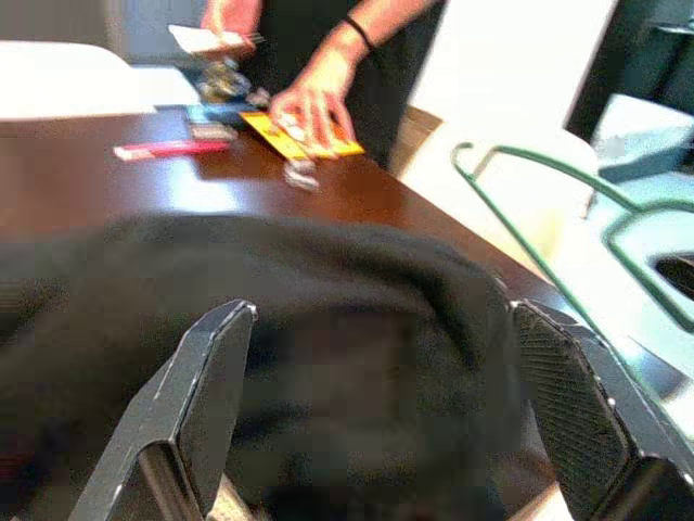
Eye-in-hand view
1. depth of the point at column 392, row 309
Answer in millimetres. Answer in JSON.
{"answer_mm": 169}
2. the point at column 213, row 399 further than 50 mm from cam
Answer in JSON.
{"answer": true}
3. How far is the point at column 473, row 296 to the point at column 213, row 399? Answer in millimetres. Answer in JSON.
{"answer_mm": 112}
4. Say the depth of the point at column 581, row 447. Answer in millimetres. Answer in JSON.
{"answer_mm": 78}
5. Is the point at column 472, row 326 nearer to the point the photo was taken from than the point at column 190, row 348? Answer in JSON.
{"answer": false}
